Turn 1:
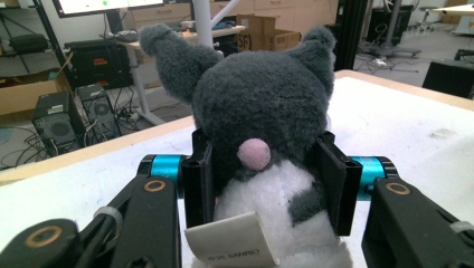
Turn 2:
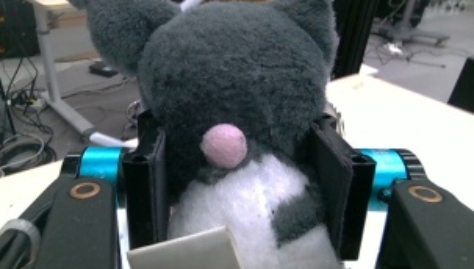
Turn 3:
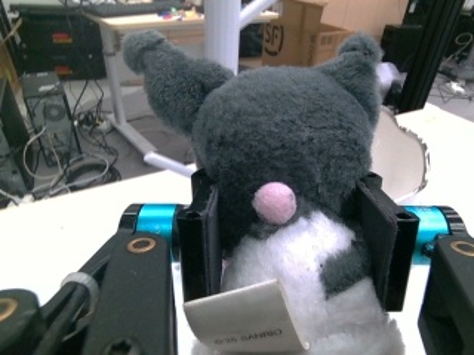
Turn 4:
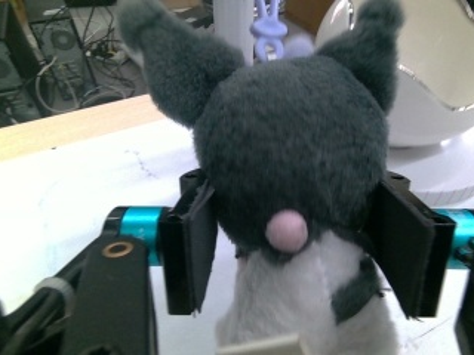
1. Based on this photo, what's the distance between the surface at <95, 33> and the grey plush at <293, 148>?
196.6 cm
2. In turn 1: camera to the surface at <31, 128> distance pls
182.6 cm
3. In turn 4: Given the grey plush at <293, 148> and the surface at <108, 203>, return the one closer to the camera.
the grey plush at <293, 148>
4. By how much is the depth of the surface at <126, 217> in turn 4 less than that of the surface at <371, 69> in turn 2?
248.2 cm
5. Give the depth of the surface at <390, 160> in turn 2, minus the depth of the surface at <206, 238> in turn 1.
2.1 cm
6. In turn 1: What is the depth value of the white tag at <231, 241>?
6.8 cm
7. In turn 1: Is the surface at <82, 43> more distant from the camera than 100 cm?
yes
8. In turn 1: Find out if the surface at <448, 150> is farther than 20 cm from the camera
yes
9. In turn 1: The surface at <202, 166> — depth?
7.5 cm
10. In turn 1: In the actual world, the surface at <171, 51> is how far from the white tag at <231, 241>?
7.3 cm
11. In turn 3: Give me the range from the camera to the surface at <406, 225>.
7.4 cm
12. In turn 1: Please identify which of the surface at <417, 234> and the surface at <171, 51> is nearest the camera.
the surface at <417, 234>
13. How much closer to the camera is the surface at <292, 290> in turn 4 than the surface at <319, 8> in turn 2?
2.1 cm
